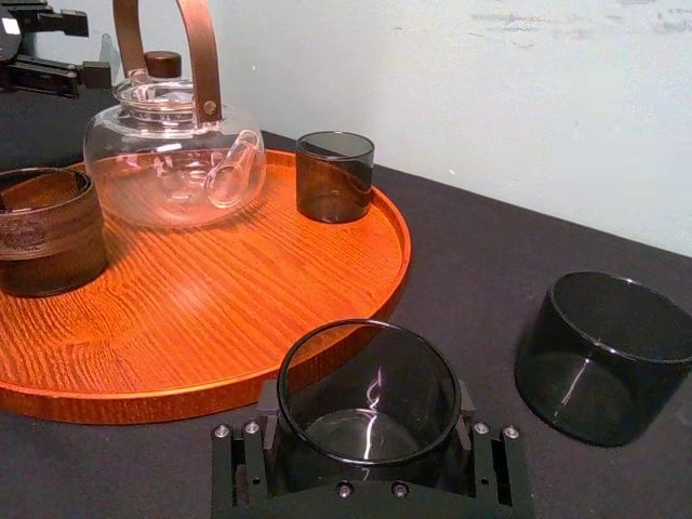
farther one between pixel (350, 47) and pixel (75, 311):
Pixel (350, 47)
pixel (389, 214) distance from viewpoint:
37cm
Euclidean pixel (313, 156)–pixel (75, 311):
20cm
